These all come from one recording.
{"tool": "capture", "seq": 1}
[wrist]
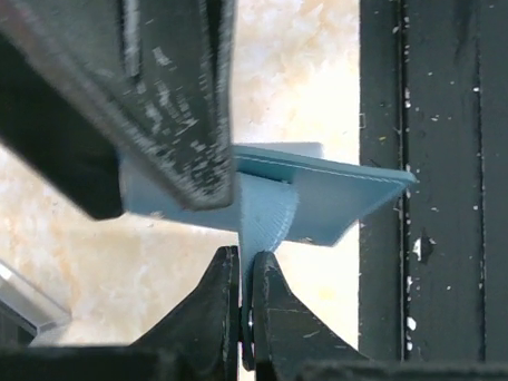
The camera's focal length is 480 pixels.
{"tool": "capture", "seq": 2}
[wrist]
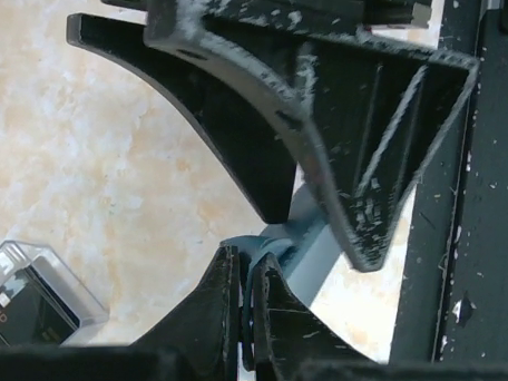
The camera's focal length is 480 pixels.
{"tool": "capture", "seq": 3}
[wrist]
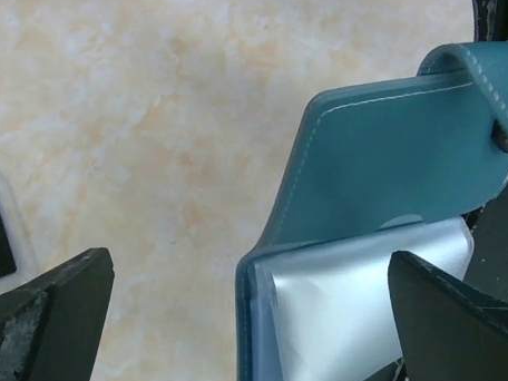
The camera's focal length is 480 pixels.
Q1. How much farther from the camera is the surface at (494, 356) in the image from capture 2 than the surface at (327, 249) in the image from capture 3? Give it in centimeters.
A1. 22.6

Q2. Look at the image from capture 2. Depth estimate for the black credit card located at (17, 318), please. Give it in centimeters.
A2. 41.2

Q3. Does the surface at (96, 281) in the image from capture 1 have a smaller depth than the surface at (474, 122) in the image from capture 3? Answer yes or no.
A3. no

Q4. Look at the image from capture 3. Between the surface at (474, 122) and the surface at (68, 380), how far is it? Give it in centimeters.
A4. 13.5

